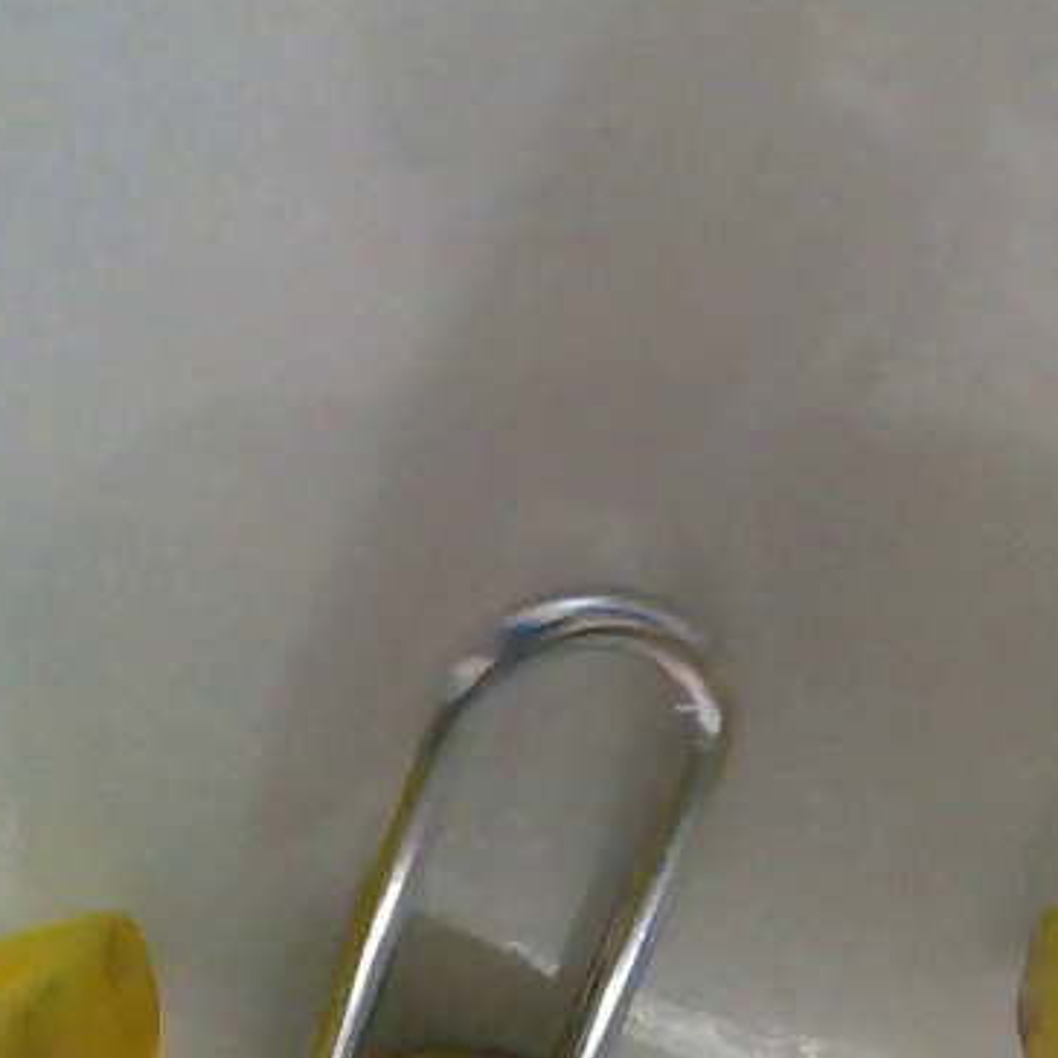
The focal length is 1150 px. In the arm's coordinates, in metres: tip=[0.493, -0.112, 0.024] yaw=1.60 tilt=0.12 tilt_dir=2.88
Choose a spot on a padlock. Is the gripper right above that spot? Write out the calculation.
Padlock: pixel (478, 1012)
Spot straight below the gripper: (584, 965)
Offset right in the image ≈ -0.009 m
Offset up in the image ≈ -0.007 m
Image right, in the arm's axes = (cos(yaw), sin(yaw)) = (cos(1.60), sin(1.60)) = (-0.029, 1.000)
Image up, in the arm's axes = (-sin(yaw), cos(yaw)) = (-1.000, -0.029)
Move = offset right × image right + offset up × image up = -0.009 × (-0.029, 1.000) + (-0.007) × (-1.000, -0.029) = (0.007, -0.009) m
New position = tip + move = (0.493, -0.112) + (0.007, -0.009) = (0.500, -0.121) m
Distance to move = √(0.007² + (-0.009)²) = 0.011 m
Lined up (within 0.02 m)? 0.011 < 0.02, so yes
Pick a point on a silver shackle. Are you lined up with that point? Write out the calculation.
Silver shackle: pixel (579, 722)
Spot straight below the gripper: (584, 965)
Offset right in the image ≈ 0.000 m
Offset up in the image ≈ 0.022 m
Image right, in the arm's axes = (cos(yaw), sin(yaw)) = (cos(1.60), sin(1.60)) = (-0.029, 1.000)
Image up, in the arm's axes = (-sin(yaw), cos(yaw)) = (-1.000, -0.029)
Move = offset right × image right + offset up × image up = 0.000 × (-0.029, 1.000) + 0.022 × (-1.000, -0.029) = (-0.022, -0.001) m
New position = tip + move = (0.493, -0.112) + (-0.022, -0.001) = (0.471, -0.113) m
Distance to move = √((-0.022)² + (-0.001)²) = 0.022 m
Lined up (within 0.02 m)? 0.022 ≥ 0.02, so no
